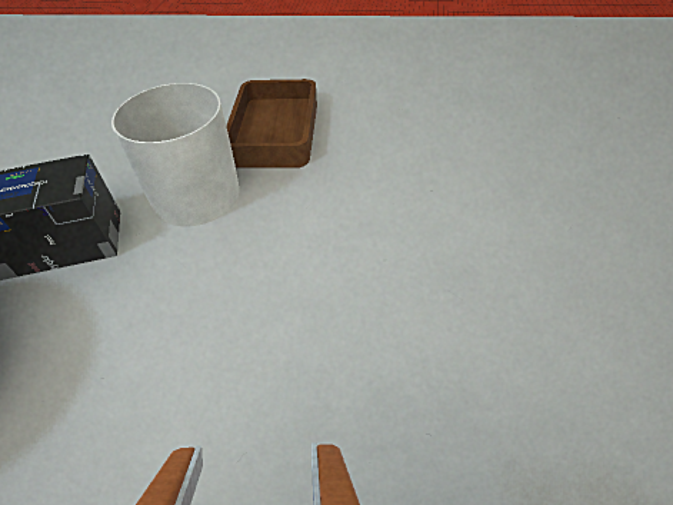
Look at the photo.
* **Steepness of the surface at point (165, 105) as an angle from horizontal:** 90 deg
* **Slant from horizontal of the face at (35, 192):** 0 deg
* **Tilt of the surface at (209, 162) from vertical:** 1 deg
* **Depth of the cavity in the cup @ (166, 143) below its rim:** 8.3 centimeters
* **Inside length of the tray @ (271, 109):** 11.1 centimeters
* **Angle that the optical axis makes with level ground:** 50 deg
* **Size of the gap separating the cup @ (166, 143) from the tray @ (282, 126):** 0.7 centimeters
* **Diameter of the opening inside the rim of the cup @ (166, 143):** 8.1 centimeters
